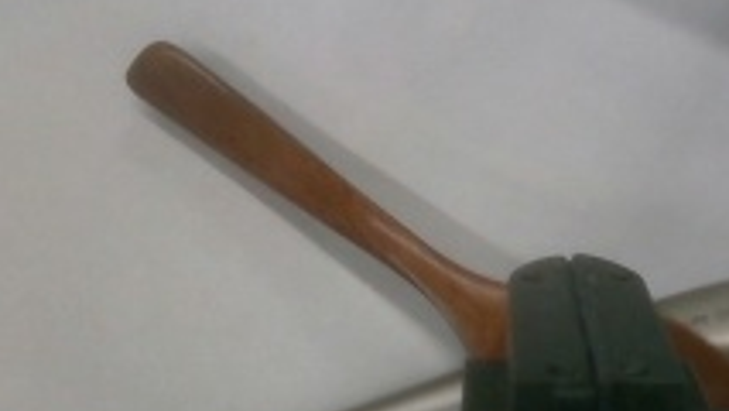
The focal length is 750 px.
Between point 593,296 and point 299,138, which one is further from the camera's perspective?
point 299,138

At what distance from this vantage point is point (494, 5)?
0.190 metres

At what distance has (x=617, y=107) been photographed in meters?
0.170

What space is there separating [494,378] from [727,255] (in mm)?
90

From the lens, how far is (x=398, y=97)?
188 mm

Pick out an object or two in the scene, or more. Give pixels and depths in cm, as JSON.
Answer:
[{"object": "brown spoon", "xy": [343, 203], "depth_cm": 17.3}]

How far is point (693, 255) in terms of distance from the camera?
15.3 centimetres

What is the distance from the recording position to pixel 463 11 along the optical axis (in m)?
0.191

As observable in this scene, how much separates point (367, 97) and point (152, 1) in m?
0.071

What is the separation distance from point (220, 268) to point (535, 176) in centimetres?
7.8

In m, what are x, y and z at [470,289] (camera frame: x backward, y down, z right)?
(-0.154, 0.018, 0.022)

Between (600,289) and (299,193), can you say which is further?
(299,193)

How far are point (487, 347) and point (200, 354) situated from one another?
0.234 ft

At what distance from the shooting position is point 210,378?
17.7 cm

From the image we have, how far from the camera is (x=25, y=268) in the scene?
7.98 inches

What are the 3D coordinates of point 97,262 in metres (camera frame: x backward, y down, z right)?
(-0.197, 0.014, -0.064)

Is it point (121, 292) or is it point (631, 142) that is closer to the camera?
point (631, 142)

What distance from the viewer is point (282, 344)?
17.5 centimetres
